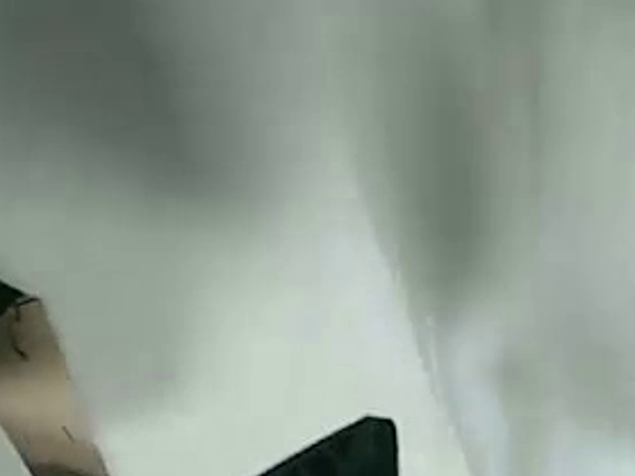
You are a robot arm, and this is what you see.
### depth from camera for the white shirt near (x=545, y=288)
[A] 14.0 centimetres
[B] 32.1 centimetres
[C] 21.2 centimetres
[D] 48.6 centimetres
A

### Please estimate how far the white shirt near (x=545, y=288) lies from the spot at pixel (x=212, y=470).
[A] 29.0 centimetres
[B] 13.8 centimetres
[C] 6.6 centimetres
C

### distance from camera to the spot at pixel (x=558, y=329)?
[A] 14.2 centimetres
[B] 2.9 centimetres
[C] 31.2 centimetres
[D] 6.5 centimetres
A

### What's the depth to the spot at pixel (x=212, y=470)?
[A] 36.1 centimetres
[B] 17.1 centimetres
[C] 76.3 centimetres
B

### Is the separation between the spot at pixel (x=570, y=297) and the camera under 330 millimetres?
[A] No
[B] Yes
B

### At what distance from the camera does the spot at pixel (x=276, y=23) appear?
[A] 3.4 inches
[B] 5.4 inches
B

